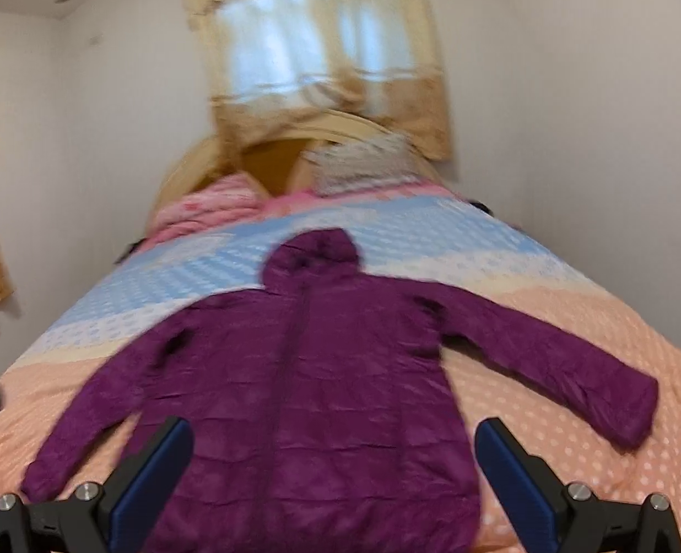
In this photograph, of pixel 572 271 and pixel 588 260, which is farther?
pixel 588 260

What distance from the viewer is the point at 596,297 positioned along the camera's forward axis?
0.533 m

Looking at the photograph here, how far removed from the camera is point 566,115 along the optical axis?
4.325ft

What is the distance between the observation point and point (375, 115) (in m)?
1.866

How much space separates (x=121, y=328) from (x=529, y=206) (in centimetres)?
223.1

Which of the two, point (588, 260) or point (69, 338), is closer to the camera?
point (69, 338)

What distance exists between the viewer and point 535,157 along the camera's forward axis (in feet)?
5.653

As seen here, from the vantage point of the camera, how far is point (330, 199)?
1.649 m

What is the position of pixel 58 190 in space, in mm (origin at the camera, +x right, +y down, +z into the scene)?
(-1885, -672, 1644)

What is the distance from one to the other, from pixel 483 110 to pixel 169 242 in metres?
1.944

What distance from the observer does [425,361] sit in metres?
0.413

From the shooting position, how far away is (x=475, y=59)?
66.34 inches

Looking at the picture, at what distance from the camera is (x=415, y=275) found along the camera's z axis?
2.337ft

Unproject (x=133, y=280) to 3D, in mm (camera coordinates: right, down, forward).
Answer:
(-722, -9, 1025)

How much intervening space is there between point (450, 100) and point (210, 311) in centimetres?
190.5

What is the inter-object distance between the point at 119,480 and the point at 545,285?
2.371 feet

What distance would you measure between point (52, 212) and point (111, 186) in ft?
1.505

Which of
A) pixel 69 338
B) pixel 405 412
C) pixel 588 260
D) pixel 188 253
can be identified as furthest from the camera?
pixel 588 260

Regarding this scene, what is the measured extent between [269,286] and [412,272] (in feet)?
1.005

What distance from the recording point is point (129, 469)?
2.56 inches

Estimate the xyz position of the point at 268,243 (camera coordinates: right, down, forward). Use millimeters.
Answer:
(-236, -112, 1092)

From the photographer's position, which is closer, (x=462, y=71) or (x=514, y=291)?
(x=514, y=291)

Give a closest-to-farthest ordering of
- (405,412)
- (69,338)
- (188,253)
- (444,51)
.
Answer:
1. (405,412)
2. (69,338)
3. (188,253)
4. (444,51)
